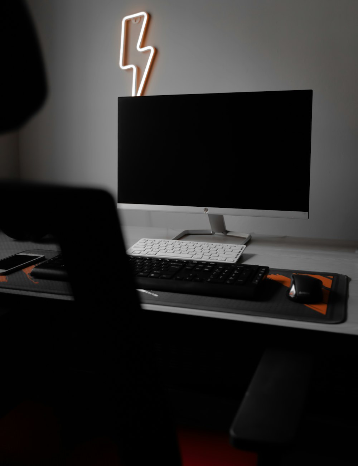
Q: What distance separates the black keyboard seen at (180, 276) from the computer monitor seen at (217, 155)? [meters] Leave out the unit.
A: 0.44
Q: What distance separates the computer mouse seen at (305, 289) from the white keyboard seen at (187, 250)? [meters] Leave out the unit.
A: 0.37
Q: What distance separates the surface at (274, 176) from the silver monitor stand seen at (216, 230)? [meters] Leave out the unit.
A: 0.26
